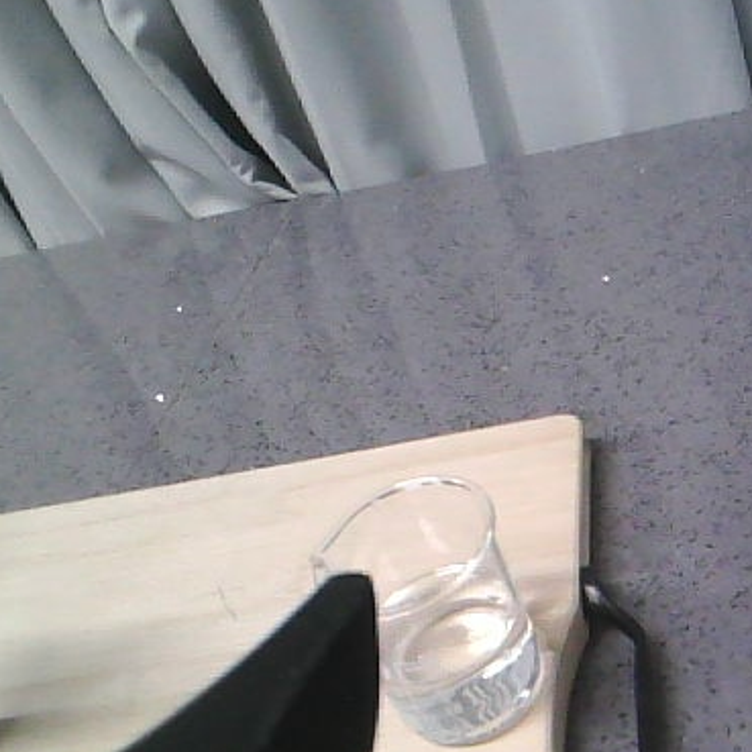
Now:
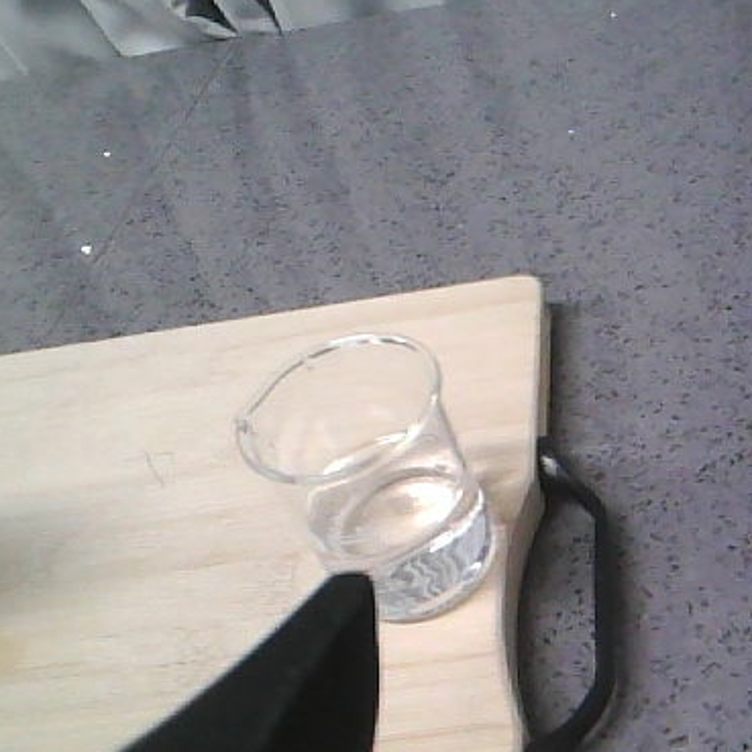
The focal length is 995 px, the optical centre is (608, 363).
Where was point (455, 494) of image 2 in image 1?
[507, 623]
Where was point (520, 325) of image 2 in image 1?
[562, 461]
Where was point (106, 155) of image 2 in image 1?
[179, 310]
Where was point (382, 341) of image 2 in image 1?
[442, 483]
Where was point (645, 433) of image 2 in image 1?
[681, 561]
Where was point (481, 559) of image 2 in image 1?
[531, 686]
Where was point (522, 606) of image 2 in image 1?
[570, 729]
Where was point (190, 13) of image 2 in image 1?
[255, 178]
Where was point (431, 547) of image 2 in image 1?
[485, 673]
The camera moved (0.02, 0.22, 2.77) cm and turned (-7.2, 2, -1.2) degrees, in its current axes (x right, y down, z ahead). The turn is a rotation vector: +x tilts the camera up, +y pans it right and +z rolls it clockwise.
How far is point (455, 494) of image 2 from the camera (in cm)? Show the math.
In image 1: (507, 623)
Lens distortion: small
Without the rotation = (507, 623) rotated by (7.2, -2, 1.2) degrees = (471, 491)
Shift in x = 471 − 455 = 16 px
Pixels from centre = 471 − 608 = -137 px
Depth = (focal length × move right − pixels from centre × move ahead) ÷ shift = (995 × 0.02 − (-137) × 2.77) ÷ 16 = (19.9 − (-379.49)) ÷ 16 = 399.39 ÷ 16 = 25.0 cm
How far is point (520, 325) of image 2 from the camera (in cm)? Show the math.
In image 1: (562, 461)
Lens distortion: small
Without the rotation = (562, 461) rotated by (7.2, -2, 1.2) degrees = (527, 334)
Shift in y = 334 − 325 = 9 px, too small to triangulate
Depth by eye ≈ 34.1 cm
